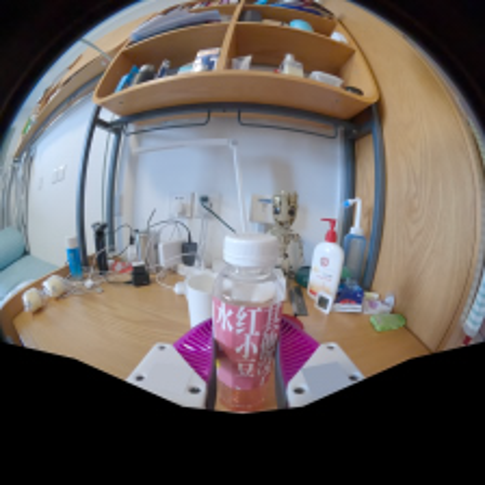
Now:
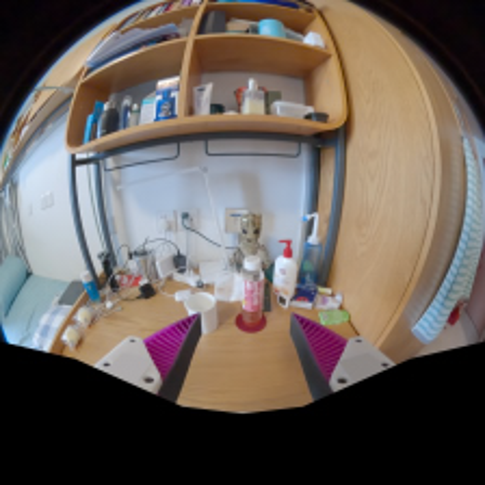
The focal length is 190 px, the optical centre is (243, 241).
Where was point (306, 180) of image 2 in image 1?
[341, 174]
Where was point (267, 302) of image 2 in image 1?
[301, 305]
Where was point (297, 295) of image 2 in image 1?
[340, 298]
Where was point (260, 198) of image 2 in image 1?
[293, 188]
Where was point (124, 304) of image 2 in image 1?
[107, 286]
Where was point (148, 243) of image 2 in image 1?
[155, 229]
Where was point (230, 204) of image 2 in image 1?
[258, 192]
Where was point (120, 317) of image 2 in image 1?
[97, 299]
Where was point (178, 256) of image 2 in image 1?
[188, 243]
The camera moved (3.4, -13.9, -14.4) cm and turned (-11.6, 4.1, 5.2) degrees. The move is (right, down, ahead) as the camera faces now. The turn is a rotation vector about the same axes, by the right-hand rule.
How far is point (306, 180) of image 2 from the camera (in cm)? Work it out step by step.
In image 1: (341, 174)
Lens distortion: too large to triangulate
Depth ≈ 66.9 cm
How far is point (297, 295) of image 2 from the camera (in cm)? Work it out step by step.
In image 1: (340, 298)
Lens distortion: too large to triangulate
Depth ≈ 56.4 cm
